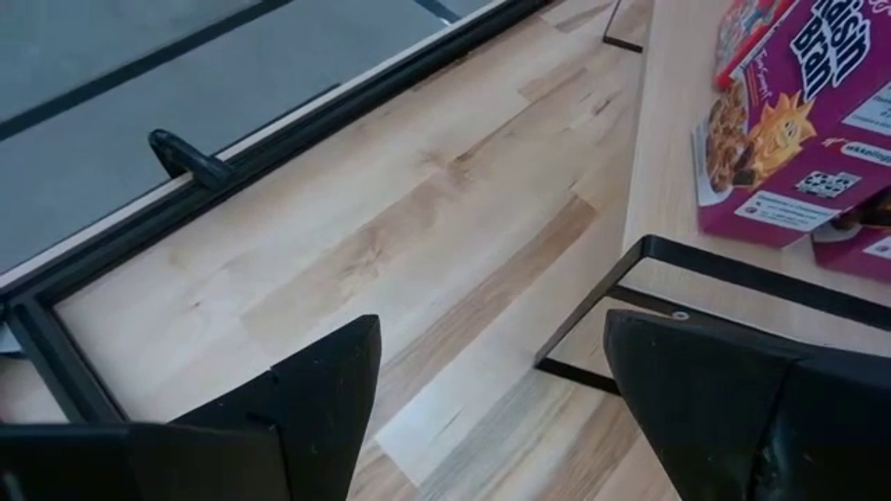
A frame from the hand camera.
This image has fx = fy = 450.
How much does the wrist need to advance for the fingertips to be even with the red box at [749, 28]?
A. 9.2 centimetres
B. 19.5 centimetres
B.
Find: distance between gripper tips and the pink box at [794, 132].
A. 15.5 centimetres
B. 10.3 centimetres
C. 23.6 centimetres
A.
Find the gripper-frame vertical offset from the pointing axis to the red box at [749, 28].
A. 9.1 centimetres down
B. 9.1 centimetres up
B.
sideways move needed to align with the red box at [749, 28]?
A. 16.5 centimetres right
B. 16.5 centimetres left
A.
